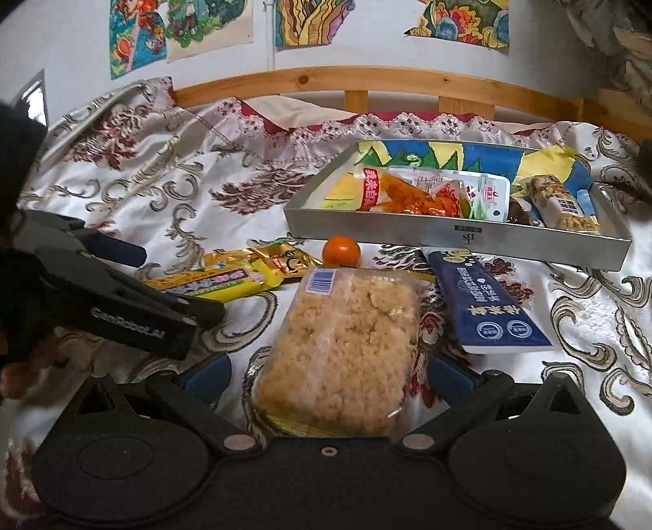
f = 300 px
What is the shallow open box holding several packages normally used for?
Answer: Holding and organising small items
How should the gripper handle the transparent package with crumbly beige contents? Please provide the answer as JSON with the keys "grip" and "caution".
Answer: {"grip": "gentle, even hold on opposite sides", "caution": "avoid squeezing, as the contents may crumble"}
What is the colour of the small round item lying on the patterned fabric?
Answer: Orange
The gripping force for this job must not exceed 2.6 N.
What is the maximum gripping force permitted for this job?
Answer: 2.6 N
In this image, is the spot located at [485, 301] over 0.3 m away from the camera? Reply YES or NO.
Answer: NO.
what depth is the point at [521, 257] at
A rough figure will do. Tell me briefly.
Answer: About 0.23 m from the camera.
